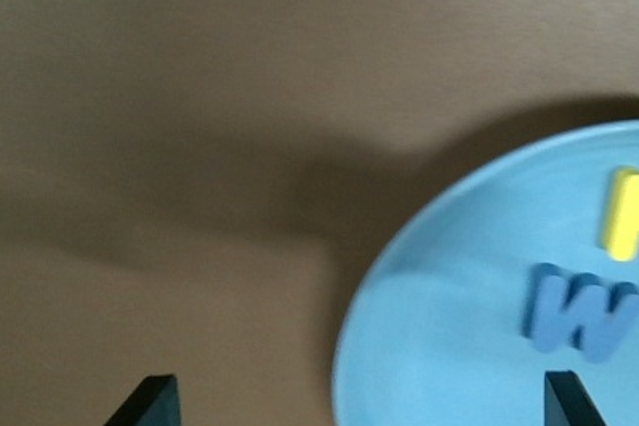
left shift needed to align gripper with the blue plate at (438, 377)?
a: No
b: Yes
a
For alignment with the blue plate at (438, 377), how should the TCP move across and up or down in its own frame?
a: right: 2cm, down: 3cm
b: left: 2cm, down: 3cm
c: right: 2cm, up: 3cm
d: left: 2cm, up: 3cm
a
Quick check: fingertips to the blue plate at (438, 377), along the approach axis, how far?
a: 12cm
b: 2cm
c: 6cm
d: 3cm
c
